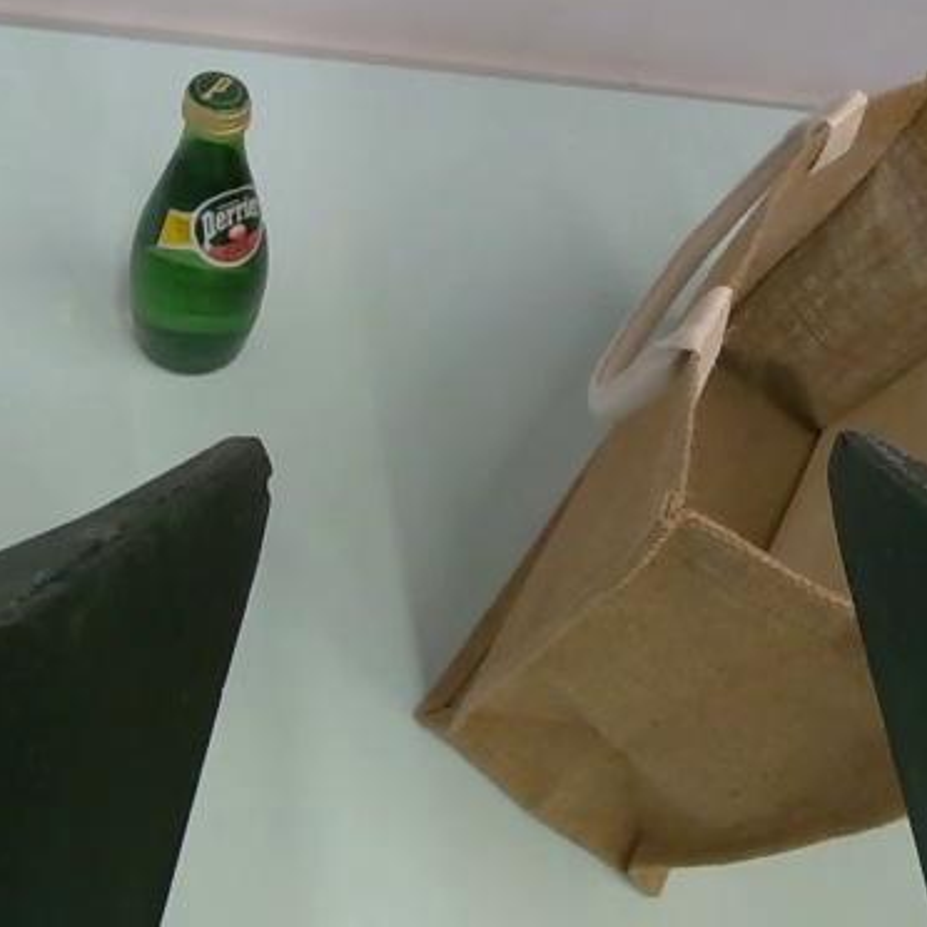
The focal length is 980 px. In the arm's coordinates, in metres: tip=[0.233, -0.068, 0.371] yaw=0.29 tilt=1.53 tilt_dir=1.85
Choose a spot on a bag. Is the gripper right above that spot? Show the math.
Bag: at (661, 689)
Spot straight below the gripper: (284, 851)
Error right in the picture ≈ 0.113 m
Error up in the picture ≈ 0.036 m
Picture right, in the arm's axes = (cos(yaw), sin(yaw)) = (cos(0.29), sin(0.29)) = (0.958, 0.286)
Picture up, in the arm's axes = (-sin(yaw), cos(yaw)) = (-0.286, 0.958)
Move = error right × picture right + error up × picture up = 0.113 × (0.958, 0.286) + 0.036 × (-0.286, 0.958) = (0.098, 0.067) m
Target = tip + move = (0.233, -0.068) + (0.098, 0.067) = (0.331, -0.001) m
Length of the move = √(0.098² + 0.067²) = 0.119 m
Lined up (within 0.02 m)? 0.119 ≥ 0.02, so no
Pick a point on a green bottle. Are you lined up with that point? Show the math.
Green bottle: at (195, 272)
Spot straight below the gripper: (284, 851)
Error right in the picture ≈ -0.089 m
Error up in the picture ≈ 0.226 m
Picture right, in the arm's axes = (cos(yaw), sin(yaw)) = (cos(0.29), sin(0.29)) = (0.958, 0.286)
Picture up, in the arm's axes = (-sin(yaw), cos(yaw)) = (-0.286, 0.958)
Move = error right × picture right + error up × picture up = -0.089 × (0.958, 0.286) + 0.226 × (-0.286, 0.958) = (-0.150, 0.191) m
Target = tip + move = (0.233, -0.068) + (-0.150, 0.191) = (0.083, 0.123) m
Length of the move = √((-0.150)² + 0.191²) = 0.243 m
Lined up (within 0.02 m)? 0.243 ≥ 0.02, so no
